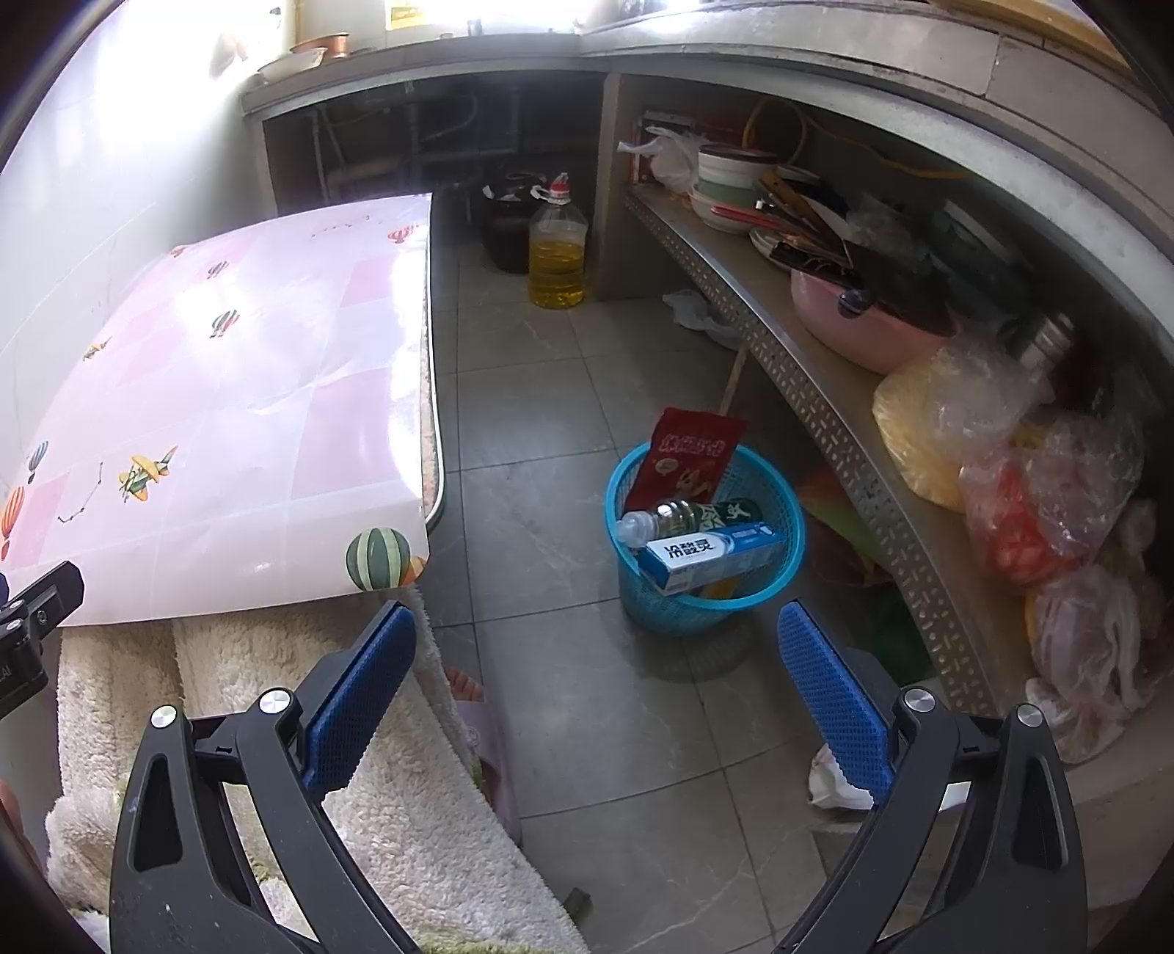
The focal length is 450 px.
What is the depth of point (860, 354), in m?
0.485
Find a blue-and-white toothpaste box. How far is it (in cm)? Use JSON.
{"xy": [679, 564], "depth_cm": 43.9}
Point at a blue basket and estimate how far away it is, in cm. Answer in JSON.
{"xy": [752, 478], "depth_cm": 60.8}
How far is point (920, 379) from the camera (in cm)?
40.1
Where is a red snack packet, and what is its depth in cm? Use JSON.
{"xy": [690, 452], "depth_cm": 55.4}
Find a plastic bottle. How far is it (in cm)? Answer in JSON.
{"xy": [556, 227], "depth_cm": 104.9}
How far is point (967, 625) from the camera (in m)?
0.286
